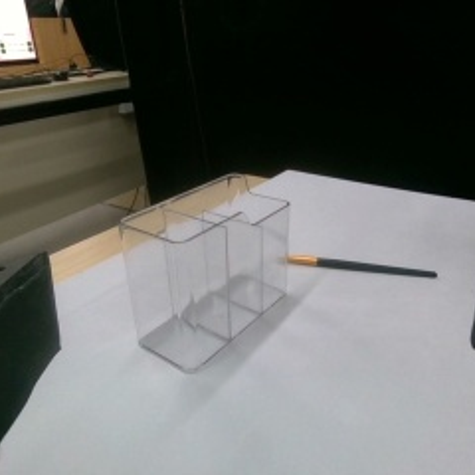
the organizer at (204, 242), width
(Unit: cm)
Roughly 12.6cm.
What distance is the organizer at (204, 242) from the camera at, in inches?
Looks like 10.4in.
